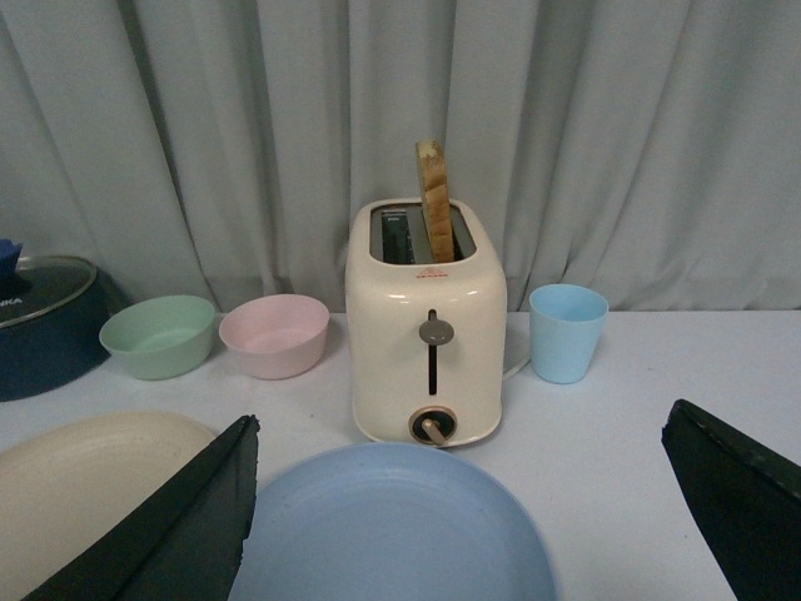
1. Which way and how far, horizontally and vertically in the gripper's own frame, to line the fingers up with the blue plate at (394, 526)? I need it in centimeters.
To center the blue plate at (394, 526) on the tool axis, the gripper moves 1.3 cm to the left and 25.1 cm down.
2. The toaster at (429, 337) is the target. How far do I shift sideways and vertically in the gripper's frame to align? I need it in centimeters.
The in-plane displacement from the gripper axis to the toaster at (429, 337) amounts to 1.1 cm to the right and 12.1 cm down.
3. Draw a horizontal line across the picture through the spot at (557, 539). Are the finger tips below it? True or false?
False.
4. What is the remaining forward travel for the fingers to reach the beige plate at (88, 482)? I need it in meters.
Around 0.199 m to go.
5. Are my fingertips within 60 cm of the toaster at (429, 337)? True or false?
True.
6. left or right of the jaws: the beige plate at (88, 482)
Left, I think.
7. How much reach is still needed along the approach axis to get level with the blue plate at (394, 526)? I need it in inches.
6.2 in ahead.
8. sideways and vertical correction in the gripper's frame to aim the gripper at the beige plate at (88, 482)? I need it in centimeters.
Move the gripper 26.3 cm to the left and 25.5 cm down.
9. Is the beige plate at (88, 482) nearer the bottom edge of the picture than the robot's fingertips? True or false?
True.
